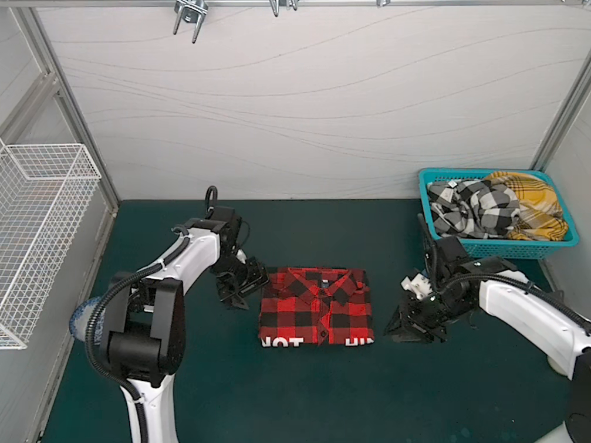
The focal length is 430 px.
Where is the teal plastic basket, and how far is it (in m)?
(497, 213), 1.053 m
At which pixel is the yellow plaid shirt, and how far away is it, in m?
(540, 216), 1.070 m
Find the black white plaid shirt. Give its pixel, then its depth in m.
(497, 206), 1.065 m
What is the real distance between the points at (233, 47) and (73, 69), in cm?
37.6
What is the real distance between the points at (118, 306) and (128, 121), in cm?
67.8
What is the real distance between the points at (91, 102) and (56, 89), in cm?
8.1
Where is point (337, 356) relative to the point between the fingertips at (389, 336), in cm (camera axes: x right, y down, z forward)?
-9.7, 6.4, 8.9
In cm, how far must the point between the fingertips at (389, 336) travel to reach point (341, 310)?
15.2
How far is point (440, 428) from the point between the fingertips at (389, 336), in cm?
20.2
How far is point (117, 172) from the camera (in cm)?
118.9
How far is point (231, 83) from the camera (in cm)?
99.3
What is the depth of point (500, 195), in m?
1.089
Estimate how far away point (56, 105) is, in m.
1.002
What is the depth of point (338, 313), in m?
0.961
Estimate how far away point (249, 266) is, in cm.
90.0
